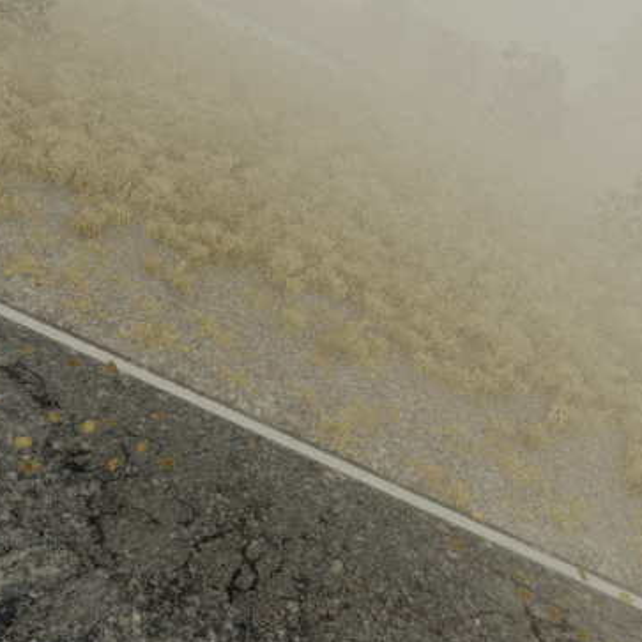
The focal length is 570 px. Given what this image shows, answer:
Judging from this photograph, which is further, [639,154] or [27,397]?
[639,154]

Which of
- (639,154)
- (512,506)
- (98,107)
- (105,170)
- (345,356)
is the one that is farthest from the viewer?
(639,154)

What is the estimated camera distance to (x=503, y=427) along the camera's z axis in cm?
812

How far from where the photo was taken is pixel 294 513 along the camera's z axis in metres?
5.80

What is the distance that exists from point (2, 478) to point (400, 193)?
38.4ft

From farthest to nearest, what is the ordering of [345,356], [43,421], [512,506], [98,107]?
[98,107], [345,356], [512,506], [43,421]

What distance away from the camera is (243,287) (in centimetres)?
867

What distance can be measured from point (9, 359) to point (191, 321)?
2465mm

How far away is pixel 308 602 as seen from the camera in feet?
17.0

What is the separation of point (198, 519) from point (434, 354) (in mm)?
5138

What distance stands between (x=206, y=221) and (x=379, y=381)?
3789 mm

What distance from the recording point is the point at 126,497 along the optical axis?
5136 mm

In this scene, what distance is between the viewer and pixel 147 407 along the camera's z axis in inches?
237

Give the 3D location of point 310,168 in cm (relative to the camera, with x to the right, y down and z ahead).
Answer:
(-26, -354, 1278)

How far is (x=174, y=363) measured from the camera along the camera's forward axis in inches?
268

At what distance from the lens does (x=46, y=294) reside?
6857 mm

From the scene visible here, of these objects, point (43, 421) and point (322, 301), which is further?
point (322, 301)

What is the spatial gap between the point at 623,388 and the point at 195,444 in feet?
25.0

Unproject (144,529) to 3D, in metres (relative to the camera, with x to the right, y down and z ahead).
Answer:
(-1.54, 1.77, 4.99)

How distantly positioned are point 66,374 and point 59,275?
1949 millimetres

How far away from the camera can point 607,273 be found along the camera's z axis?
47.0 feet

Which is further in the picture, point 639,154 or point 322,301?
point 639,154

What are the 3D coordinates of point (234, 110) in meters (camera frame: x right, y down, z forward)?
(-2.21, -5.40, 13.77)
